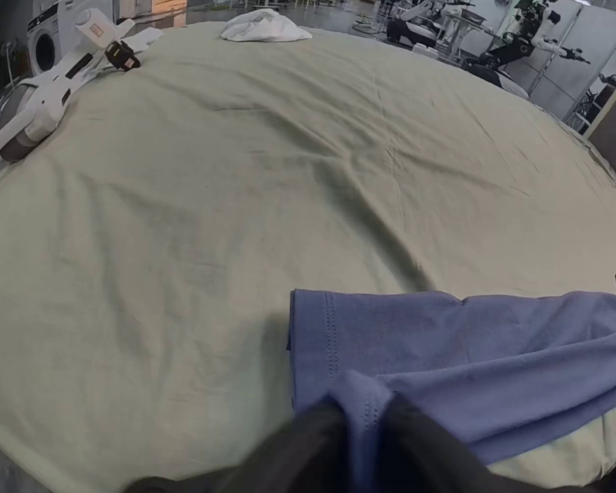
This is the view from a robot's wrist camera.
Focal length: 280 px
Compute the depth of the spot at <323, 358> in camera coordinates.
It's about 13 cm away.
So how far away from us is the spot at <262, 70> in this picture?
The spot at <262, 70> sits about 42 cm away.
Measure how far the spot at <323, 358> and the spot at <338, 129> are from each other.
My estimate is 26 cm.
